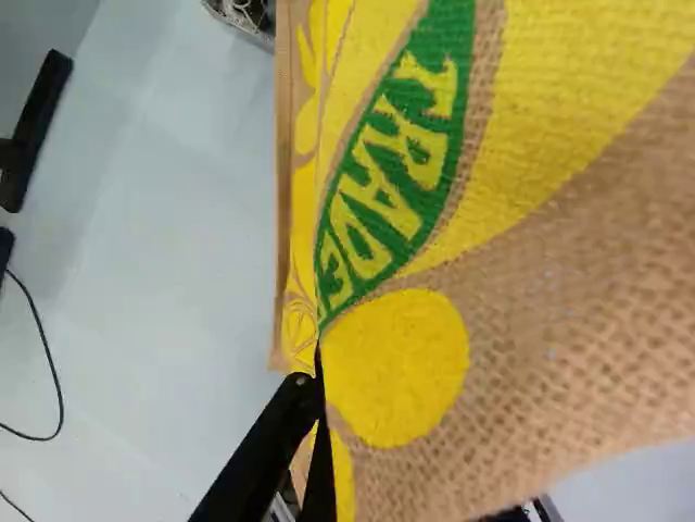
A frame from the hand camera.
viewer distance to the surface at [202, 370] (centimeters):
98
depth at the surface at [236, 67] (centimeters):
79
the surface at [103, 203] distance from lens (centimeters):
91
